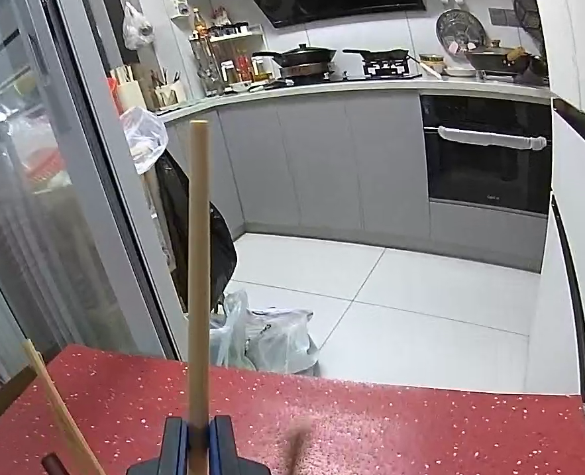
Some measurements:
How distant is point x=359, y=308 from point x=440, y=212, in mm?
About 606 mm

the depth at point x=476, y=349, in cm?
About 127.6 cm

